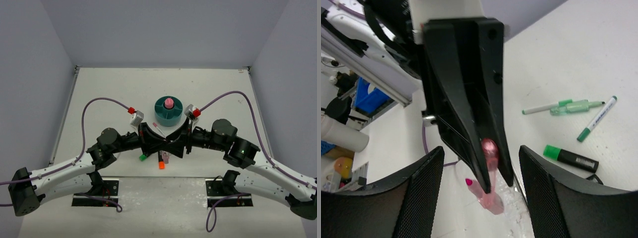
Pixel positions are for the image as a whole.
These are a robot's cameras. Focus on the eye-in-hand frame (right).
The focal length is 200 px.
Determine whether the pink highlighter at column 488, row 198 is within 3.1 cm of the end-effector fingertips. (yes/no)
no

